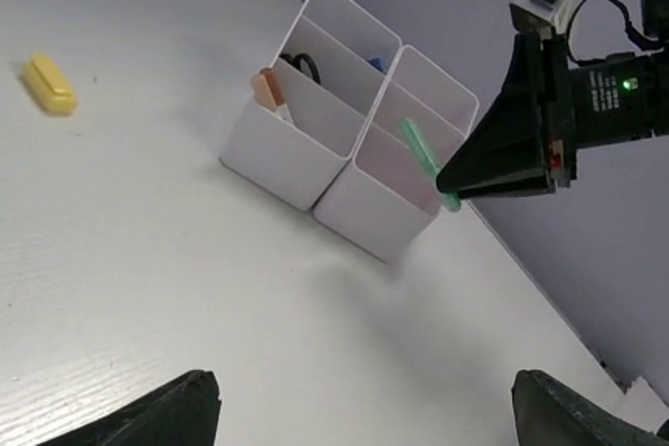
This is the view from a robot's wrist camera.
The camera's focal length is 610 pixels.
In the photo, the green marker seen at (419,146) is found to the right of the gripper.
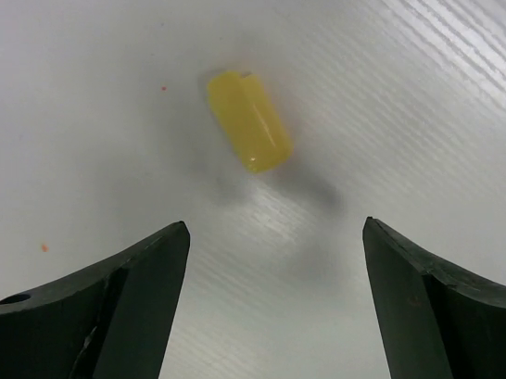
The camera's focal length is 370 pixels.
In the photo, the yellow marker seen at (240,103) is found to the left of the gripper.
